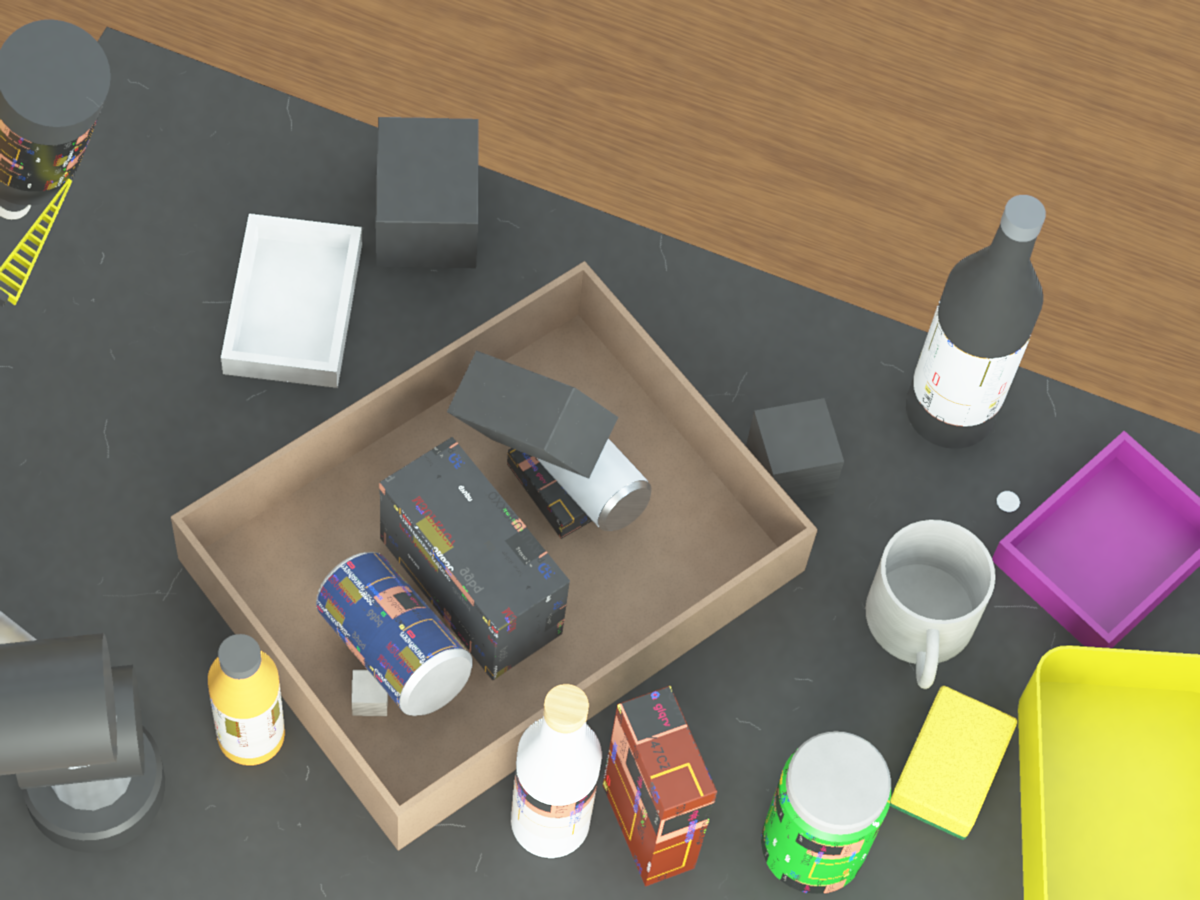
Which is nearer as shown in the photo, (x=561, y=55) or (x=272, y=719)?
(x=272, y=719)

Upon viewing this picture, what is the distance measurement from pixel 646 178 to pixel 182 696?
4.769 feet

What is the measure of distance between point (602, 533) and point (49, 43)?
0.611 meters

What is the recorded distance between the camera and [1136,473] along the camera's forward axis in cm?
217.5

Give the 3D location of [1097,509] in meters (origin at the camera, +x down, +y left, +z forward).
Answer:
(0.049, -0.408, 2.159)

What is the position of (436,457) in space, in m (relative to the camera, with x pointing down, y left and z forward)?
(0.006, 0.126, 2.032)

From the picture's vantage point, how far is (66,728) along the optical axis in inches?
62.38

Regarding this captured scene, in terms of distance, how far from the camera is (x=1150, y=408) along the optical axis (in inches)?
126.88

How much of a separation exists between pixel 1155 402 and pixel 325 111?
1.330 meters

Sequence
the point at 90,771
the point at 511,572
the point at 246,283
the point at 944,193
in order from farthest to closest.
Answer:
1. the point at 944,193
2. the point at 246,283
3. the point at 511,572
4. the point at 90,771

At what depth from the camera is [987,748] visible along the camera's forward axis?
2.024 meters

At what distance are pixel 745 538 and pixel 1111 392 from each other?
4.015 feet

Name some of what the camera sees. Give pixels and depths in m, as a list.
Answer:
- mug (929, 594): 2.112 m

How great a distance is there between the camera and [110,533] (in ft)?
6.874

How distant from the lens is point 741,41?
3441 mm

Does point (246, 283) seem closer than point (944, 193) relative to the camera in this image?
Yes

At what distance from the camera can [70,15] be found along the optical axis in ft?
11.128

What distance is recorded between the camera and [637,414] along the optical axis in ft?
7.129
